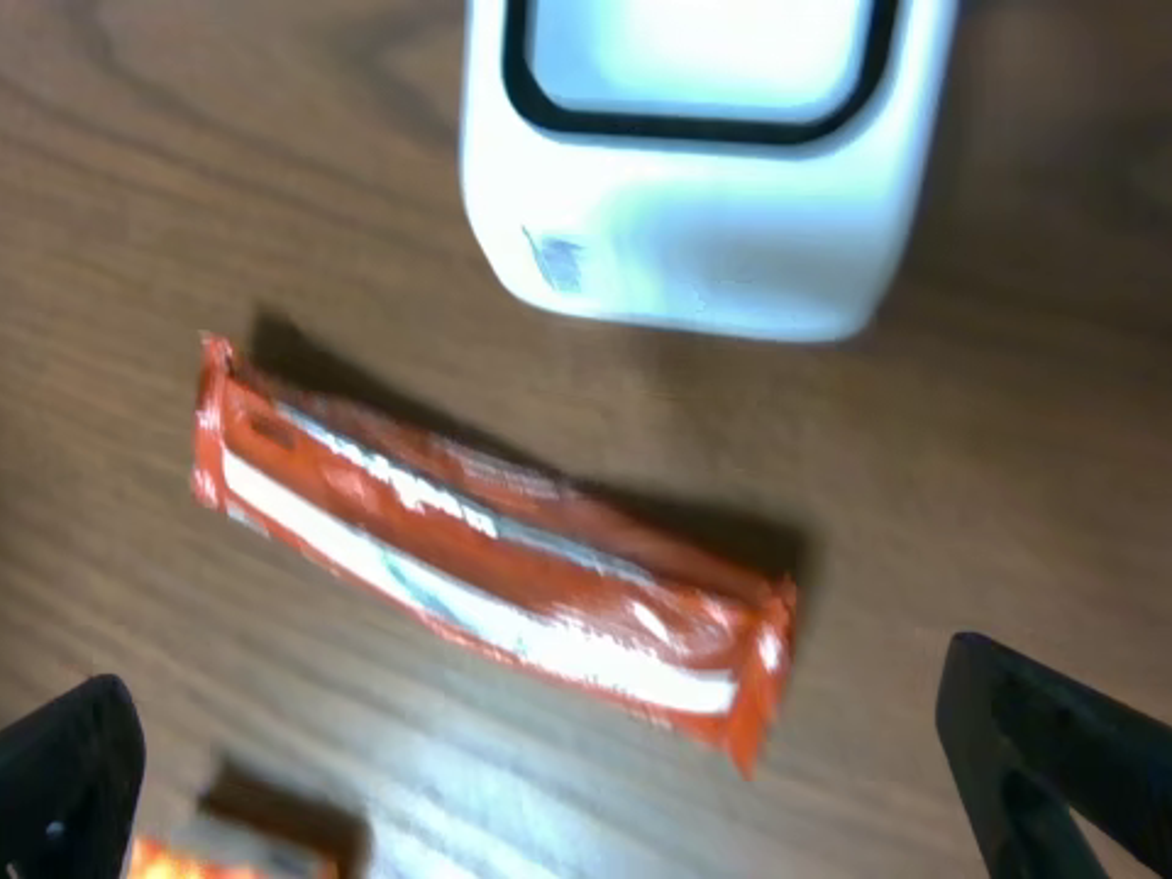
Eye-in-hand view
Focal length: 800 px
To pick up the orange packet at column 518, row 565, how wide is it across?
[1] 4.7 cm [2] 2.7 cm
1
Calculate the distance from the orange packet at column 518, row 565 to the white barcode scanner at column 699, row 130.
[1] 4.0 cm [2] 10.5 cm [3] 6.5 cm
2
how long is the orange packet at column 518, row 565
[1] 16.2 cm [2] 9.4 cm [3] 47.6 cm [4] 27.7 cm
1
